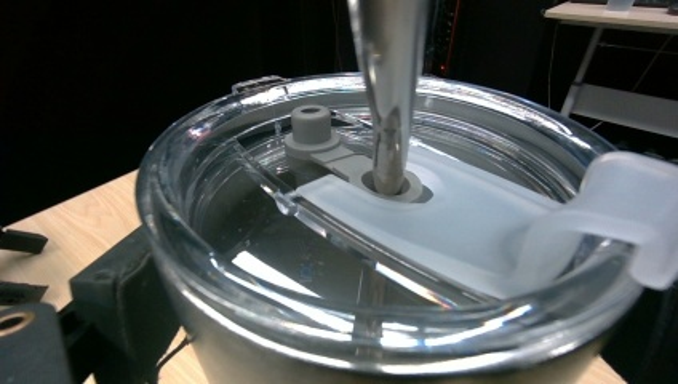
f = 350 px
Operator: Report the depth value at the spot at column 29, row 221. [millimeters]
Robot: 480mm
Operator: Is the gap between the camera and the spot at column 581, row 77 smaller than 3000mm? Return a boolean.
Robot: true
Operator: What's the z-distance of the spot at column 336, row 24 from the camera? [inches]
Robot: 62.4in
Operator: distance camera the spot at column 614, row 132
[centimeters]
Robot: 179.2cm
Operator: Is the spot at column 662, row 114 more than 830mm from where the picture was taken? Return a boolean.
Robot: true
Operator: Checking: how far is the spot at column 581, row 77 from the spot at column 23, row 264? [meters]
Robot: 2.010m
